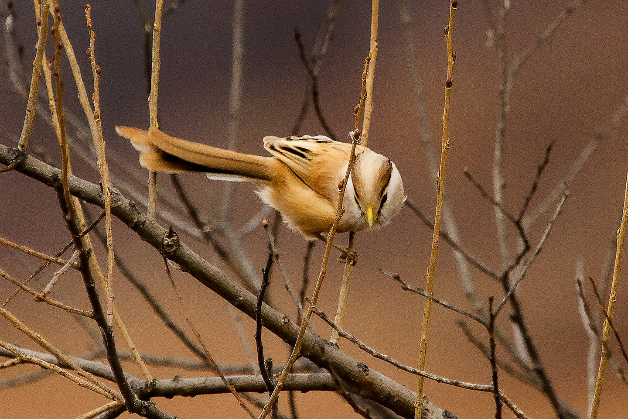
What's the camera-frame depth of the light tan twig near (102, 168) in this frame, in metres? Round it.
About 0.44 m.
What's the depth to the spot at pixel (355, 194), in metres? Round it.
About 0.63 m.
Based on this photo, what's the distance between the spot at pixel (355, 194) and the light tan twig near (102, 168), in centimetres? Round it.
About 24 cm.
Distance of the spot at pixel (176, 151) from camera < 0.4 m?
No.
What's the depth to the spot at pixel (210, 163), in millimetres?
About 602 mm.
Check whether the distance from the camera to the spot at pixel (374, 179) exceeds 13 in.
Yes.
